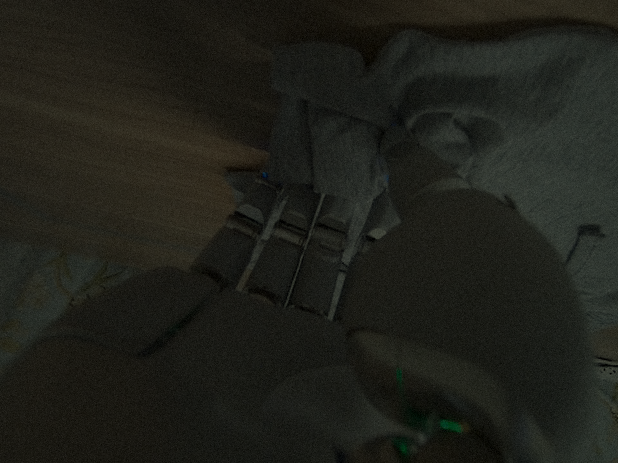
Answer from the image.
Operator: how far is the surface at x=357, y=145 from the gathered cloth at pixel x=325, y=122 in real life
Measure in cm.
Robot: 1.6 centimeters.
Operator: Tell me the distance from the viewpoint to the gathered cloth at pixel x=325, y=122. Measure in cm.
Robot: 12.1 centimeters.
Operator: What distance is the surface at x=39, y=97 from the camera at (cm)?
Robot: 18.3 centimeters.
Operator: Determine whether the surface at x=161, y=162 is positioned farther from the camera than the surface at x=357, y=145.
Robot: Yes.
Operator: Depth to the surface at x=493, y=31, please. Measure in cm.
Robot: 9.7 centimeters.
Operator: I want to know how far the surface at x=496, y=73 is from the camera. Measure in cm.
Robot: 10.3 centimeters.
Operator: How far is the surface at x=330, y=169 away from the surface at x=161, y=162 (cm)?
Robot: 15.5 centimeters.
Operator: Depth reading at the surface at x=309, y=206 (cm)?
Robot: 12.9 centimeters.
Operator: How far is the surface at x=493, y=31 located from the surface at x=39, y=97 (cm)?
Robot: 23.8 centimeters.
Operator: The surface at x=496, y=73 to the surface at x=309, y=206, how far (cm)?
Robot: 8.6 centimeters.
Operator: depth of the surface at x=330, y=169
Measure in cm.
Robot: 12.6 centimeters.
